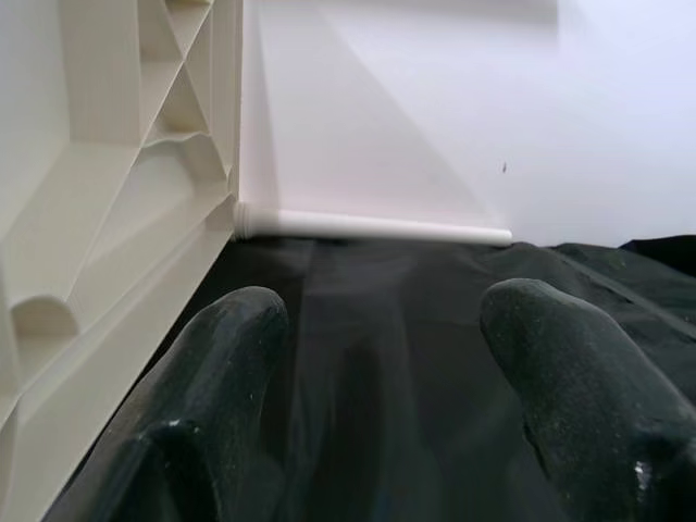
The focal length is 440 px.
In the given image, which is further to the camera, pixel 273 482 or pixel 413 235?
pixel 413 235

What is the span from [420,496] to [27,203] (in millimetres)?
199

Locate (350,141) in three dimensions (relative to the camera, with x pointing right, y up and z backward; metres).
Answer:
(0.008, 0.153, -0.594)

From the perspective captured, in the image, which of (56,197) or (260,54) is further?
(260,54)

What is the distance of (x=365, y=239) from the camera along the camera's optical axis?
1.926 ft

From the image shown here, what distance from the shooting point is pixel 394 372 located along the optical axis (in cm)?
25.4

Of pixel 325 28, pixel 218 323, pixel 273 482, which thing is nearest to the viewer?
pixel 218 323

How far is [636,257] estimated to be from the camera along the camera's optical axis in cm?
57.5

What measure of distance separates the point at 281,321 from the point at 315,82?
1.743ft

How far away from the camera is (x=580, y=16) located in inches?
21.88

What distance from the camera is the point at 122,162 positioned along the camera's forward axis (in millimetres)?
210

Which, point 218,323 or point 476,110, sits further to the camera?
point 476,110

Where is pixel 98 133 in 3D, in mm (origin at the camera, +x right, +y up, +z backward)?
(-119, 59, -213)

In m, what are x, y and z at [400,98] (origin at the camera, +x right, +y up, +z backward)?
(0.074, 0.207, -0.581)

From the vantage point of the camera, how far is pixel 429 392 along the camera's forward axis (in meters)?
0.236

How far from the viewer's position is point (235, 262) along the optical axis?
1.443 feet

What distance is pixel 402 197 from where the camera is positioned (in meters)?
0.613

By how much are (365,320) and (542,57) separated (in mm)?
463

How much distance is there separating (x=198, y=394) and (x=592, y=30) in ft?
2.216

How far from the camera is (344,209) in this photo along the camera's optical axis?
615mm

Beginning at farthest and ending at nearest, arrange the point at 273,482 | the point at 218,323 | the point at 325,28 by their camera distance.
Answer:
the point at 325,28
the point at 273,482
the point at 218,323

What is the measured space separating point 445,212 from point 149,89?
455 mm

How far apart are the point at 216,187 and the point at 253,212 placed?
11.7cm
